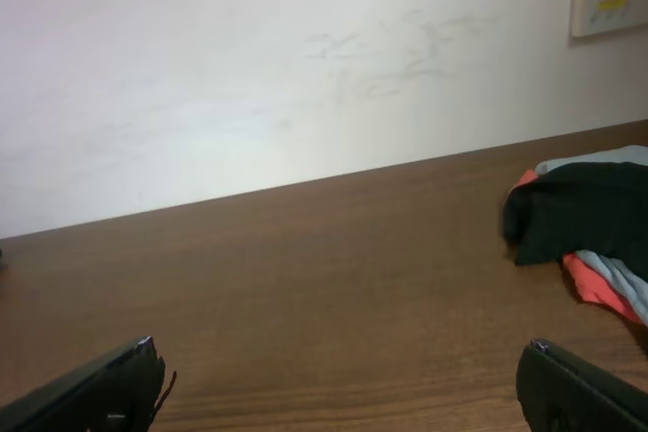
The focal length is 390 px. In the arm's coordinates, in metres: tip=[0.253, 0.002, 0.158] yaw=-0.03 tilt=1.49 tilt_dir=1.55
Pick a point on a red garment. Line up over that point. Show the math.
Red garment: at (597, 292)
Spot straight below the gripper: below the image
Gap right in the image ≈ 0.175 m
Gap up in the image ≈ 0.170 m
Image right, in the arm's axes = (cos(yaw), sin(yaw)) = (cos(-0.03), sin(-0.03)) = (1.000, -0.030)
Image up, in the arm's axes = (-sin(yaw), cos(yaw)) = (0.030, 1.000)
Move = gap right × image right + gap up × image up = 0.175 × (1.000, -0.030) + 0.170 × (0.030, 1.000) = (0.180, 0.165) m
Goal = tip + move = (0.253, 0.002) + (0.180, 0.165) = (0.433, 0.167) m
Distance to move = √(0.180² + 0.165²) = 0.244 m
Lined up before the move (within 0.02 m)? 0.244 ≥ 0.02, so no
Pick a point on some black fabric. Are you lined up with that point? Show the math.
Black fabric: at (639, 214)
Spot straight below the gripper: below the image
Gap right in the image ≈ 0.241 m
Gap up in the image ≈ 0.230 m
Image right, in the arm's axes = (cos(yaw), sin(yaw)) = (cos(-0.03), sin(-0.03)) = (1.000, -0.030)
Image up, in the arm's axes = (-sin(yaw), cos(yaw)) = (0.030, 1.000)
Move = gap right × image right + gap up × image up = 0.241 × (1.000, -0.030) + 0.230 × (0.030, 1.000) = (0.248, 0.223) m
Goal = tip + move = (0.253, 0.002) + (0.248, 0.223) = (0.501, 0.225) m
Distance to move = √(0.248² + 0.223²) = 0.334 m
Lined up (within 0.02 m)? 0.334 ≥ 0.02, so no
